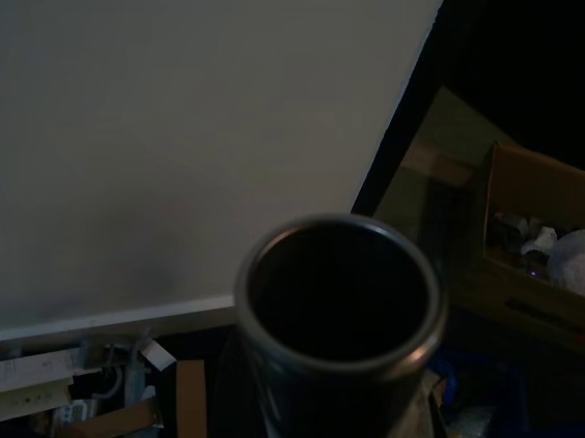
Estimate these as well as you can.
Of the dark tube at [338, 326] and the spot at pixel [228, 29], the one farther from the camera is the spot at pixel [228, 29].
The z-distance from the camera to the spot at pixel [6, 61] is 262 millimetres.
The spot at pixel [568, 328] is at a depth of 698 millimetres.
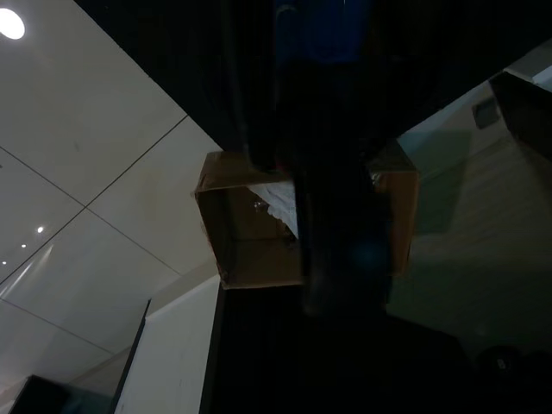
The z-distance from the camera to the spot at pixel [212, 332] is 735 millimetres.
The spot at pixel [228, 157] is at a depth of 707 millimetres.
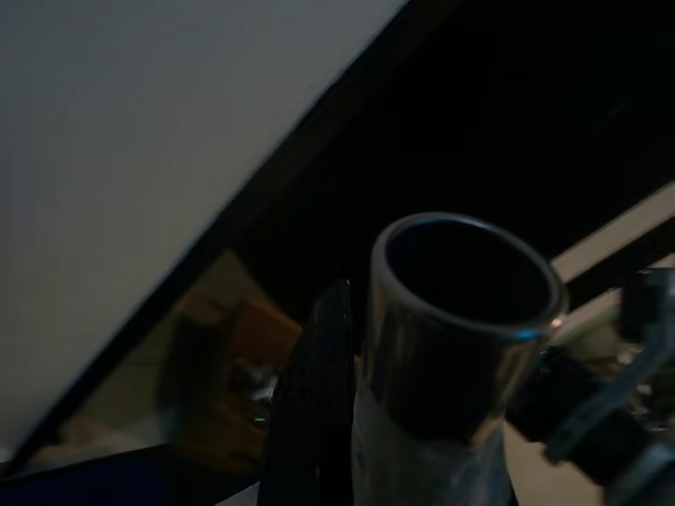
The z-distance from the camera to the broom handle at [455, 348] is 57 millimetres.
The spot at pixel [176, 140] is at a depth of 274 millimetres.
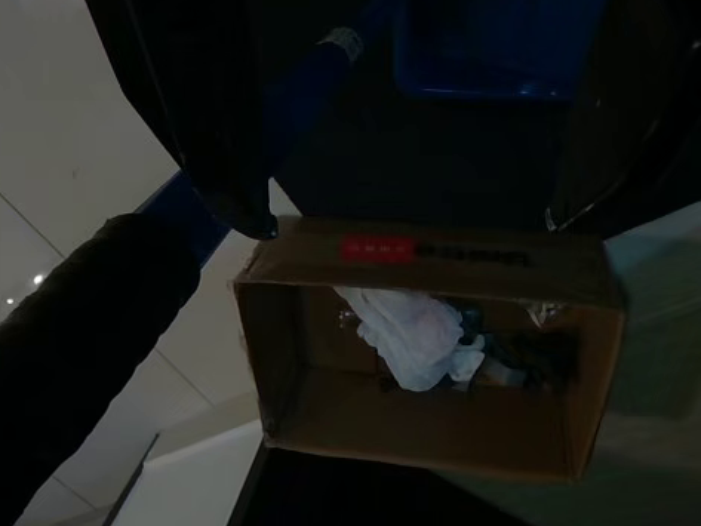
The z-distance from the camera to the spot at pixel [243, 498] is 753 millimetres.
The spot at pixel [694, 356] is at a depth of 780 millimetres.
